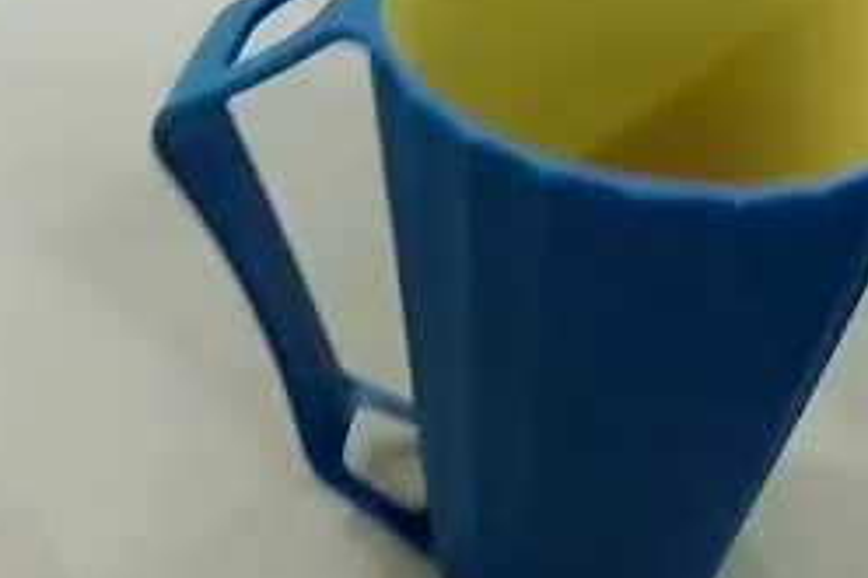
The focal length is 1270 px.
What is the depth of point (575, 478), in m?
0.18
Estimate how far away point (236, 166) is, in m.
0.18
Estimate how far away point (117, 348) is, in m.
0.26
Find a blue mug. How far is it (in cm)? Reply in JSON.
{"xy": [670, 96], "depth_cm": 21.1}
